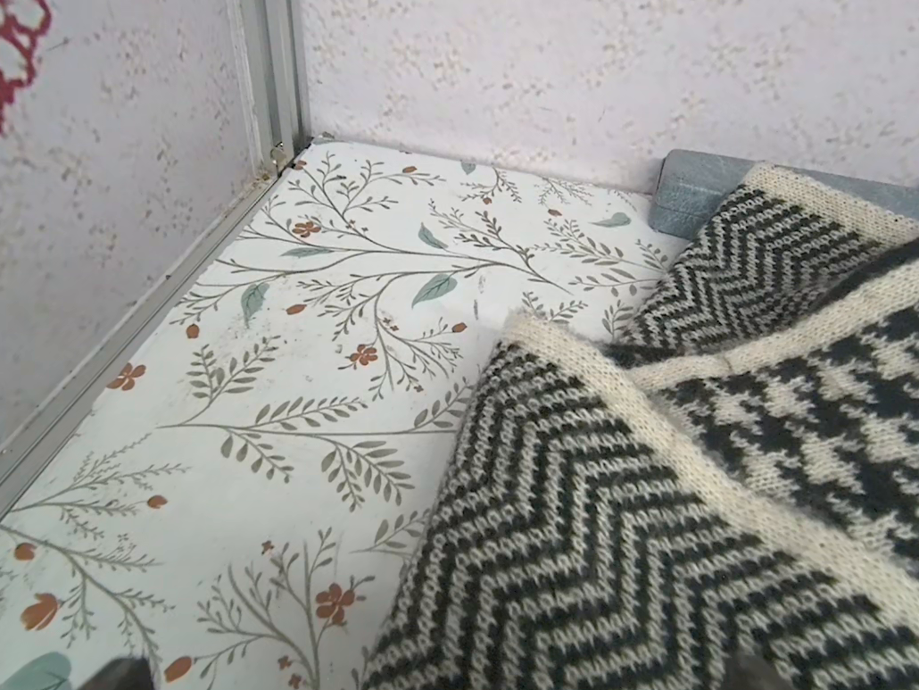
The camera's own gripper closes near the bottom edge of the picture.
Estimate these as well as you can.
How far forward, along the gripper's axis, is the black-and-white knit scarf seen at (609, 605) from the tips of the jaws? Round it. ~6 centimetres
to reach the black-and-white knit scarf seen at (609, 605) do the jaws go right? yes
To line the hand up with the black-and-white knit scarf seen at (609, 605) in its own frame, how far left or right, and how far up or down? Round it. right by 5 centimetres, down by 5 centimetres
